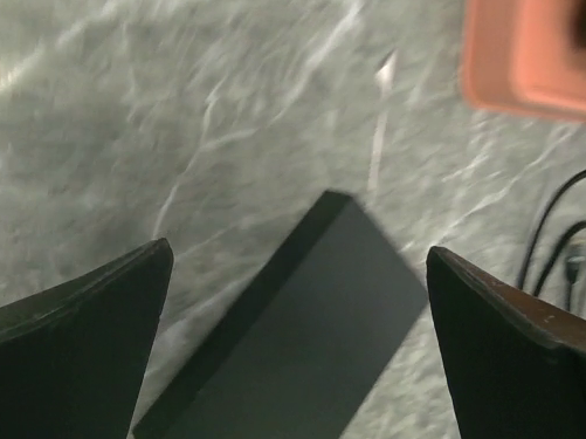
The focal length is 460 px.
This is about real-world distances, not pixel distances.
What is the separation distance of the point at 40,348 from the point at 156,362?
0.501ft

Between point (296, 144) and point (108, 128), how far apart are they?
0.10m

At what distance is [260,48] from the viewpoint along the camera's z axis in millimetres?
225

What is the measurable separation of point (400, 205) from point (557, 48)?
0.18 metres

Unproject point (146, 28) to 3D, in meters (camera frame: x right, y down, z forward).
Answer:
(-0.063, -0.082, 0.197)

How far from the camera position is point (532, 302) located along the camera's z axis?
94 millimetres

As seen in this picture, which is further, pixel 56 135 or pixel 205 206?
pixel 205 206

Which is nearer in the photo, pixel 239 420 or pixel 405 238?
pixel 239 420

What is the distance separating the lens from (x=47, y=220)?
0.19 meters

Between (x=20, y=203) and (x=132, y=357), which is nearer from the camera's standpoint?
(x=132, y=357)

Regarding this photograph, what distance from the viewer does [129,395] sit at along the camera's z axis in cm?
12.2

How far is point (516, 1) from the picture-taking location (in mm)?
269

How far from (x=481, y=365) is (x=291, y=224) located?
0.16 metres

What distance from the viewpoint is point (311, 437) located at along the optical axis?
0.26 metres

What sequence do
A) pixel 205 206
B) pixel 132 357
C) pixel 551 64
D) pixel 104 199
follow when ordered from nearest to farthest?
pixel 132 357 < pixel 104 199 < pixel 205 206 < pixel 551 64

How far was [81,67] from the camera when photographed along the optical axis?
0.19 meters

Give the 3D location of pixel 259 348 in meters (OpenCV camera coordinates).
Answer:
(-0.016, 0.063, 0.227)

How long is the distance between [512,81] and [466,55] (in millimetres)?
39

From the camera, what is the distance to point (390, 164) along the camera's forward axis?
0.931ft

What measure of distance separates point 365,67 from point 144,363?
200 millimetres

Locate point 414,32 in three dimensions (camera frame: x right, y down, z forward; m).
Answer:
(0.076, -0.116, 0.276)

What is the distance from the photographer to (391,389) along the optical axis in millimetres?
322

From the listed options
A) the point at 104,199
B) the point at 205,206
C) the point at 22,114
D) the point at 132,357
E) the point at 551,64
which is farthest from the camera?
the point at 551,64
